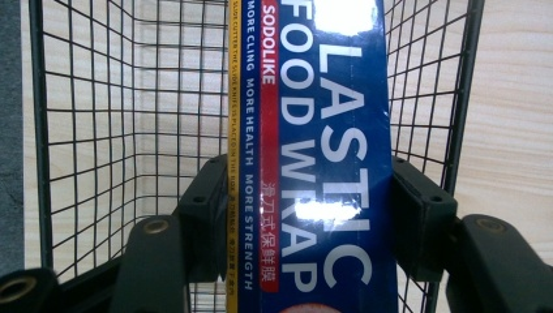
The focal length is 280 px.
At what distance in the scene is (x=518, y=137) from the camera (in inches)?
7.50

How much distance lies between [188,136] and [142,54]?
0.176ft

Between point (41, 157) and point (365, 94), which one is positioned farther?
point (41, 157)

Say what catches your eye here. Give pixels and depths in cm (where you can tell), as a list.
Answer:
- long blue box (326, 150): 7.4 cm
- black wire basket (98, 98)

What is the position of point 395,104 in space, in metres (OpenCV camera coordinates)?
(0.076, -0.033, 0.181)

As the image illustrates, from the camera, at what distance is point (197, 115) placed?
6.75 inches

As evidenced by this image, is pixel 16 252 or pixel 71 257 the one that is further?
pixel 16 252

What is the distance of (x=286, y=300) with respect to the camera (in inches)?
2.77

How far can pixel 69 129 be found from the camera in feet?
0.554

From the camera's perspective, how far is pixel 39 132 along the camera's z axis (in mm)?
95

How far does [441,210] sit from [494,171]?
167 mm

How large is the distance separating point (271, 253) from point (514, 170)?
0.676 ft

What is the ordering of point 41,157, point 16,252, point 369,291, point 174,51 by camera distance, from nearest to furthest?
point 369,291 → point 41,157 → point 174,51 → point 16,252

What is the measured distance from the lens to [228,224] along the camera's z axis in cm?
7.6

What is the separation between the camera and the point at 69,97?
166 mm

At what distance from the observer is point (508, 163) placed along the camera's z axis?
19.3 cm

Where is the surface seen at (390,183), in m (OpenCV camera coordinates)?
(0.031, 0.007, 0.077)

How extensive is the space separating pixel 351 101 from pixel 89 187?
0.554ft
